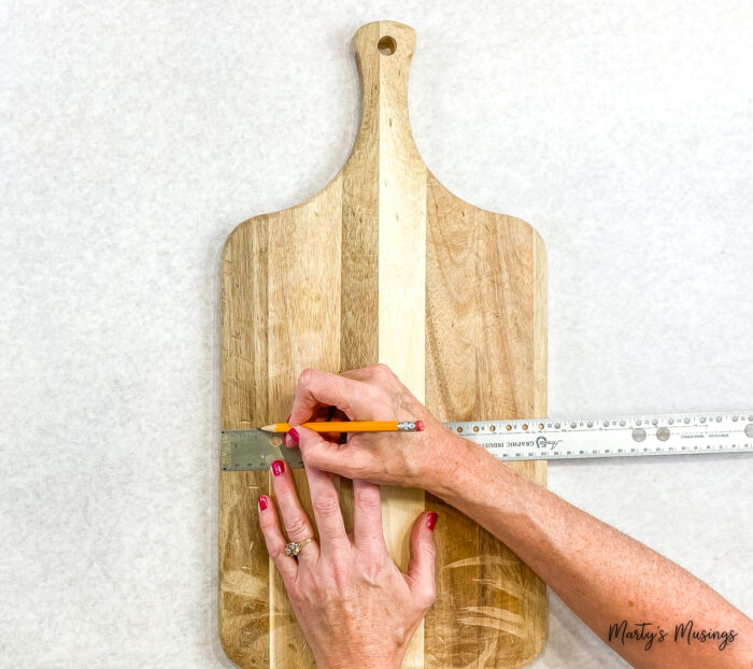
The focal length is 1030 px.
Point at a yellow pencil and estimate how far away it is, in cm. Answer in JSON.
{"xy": [354, 427], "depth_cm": 67.7}
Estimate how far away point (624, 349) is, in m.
0.77
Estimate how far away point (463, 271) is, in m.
0.74
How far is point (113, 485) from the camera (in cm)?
76.5
